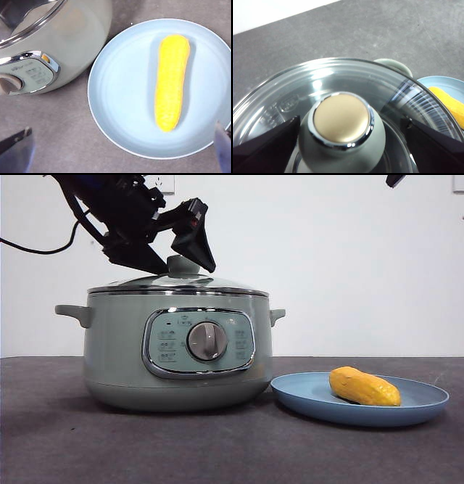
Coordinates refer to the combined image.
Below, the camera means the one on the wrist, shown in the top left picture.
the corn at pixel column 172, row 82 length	0.130 meters.
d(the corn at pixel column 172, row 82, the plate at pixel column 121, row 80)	0.083 meters.
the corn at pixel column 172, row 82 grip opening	0.034 meters.
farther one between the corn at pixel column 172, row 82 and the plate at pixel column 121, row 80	The plate.
